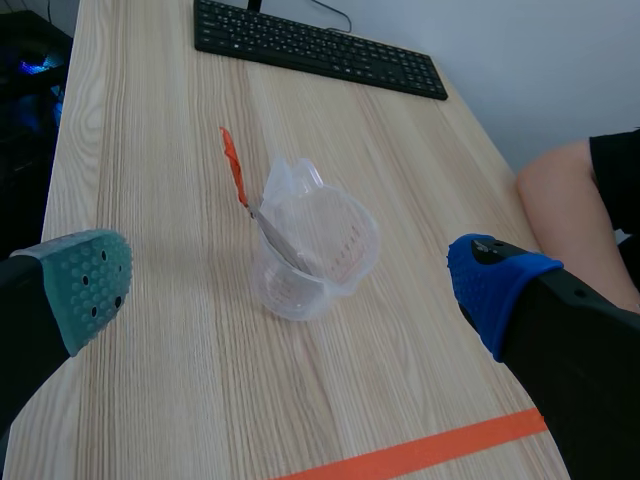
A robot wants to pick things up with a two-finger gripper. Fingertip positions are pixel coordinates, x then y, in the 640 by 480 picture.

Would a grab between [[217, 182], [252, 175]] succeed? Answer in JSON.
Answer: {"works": true}

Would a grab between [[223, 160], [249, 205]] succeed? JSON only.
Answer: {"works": false, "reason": "finger_hits_object"}

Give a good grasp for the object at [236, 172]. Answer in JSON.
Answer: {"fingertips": [[217, 177], [248, 173]]}

